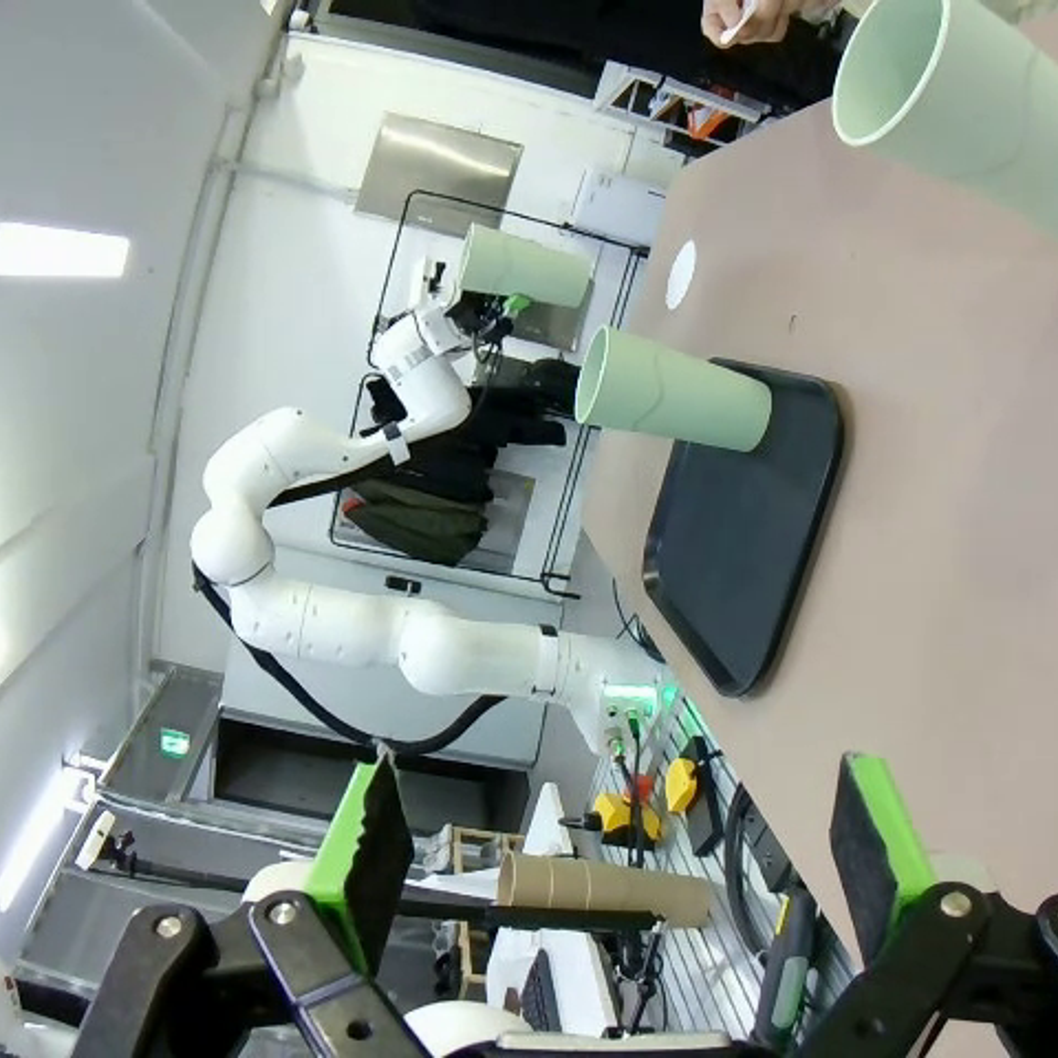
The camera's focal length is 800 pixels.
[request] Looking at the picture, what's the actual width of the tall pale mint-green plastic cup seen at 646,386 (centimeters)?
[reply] approx. 7.1 centimeters
